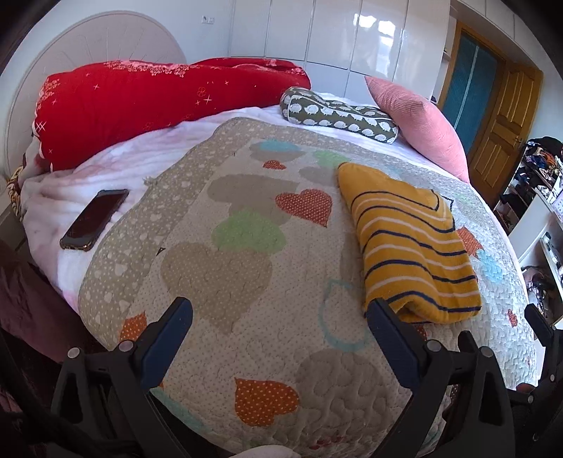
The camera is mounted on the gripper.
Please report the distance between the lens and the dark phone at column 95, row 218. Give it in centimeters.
Its depth is about 25.8 cm.
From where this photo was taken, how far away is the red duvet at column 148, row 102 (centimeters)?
Its depth is about 42.5 cm.
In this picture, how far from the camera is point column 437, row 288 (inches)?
Its depth is about 8.0 in.
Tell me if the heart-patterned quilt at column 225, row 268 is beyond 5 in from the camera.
yes
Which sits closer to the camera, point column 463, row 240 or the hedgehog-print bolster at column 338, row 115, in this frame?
Point column 463, row 240 is nearer.
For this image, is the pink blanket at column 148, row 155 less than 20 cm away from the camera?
no
